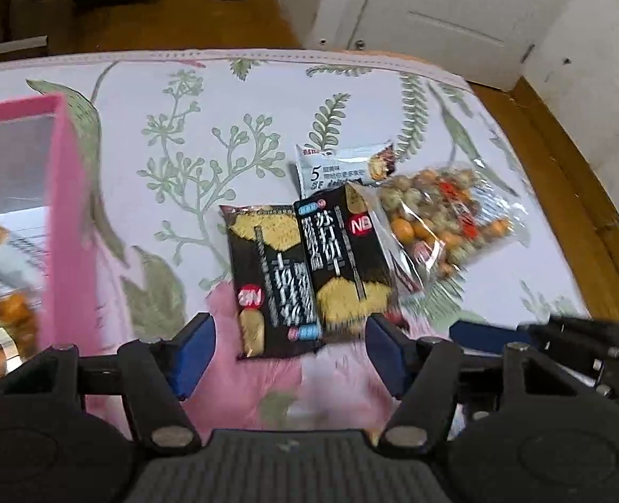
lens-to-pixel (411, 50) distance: 51 inches
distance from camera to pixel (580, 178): 51 inches
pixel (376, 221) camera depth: 12 inches
